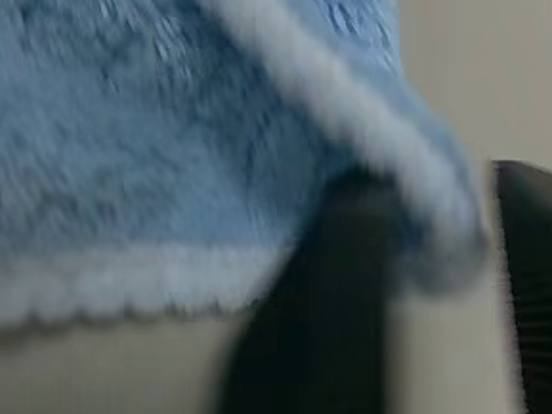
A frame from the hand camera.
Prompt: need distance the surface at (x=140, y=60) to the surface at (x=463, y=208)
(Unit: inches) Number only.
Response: 1.7

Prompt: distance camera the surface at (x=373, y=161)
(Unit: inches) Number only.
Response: 3.4

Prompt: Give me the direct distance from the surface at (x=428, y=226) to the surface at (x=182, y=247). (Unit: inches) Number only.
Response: 1.2

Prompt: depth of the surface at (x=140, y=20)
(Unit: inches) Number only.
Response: 3.5

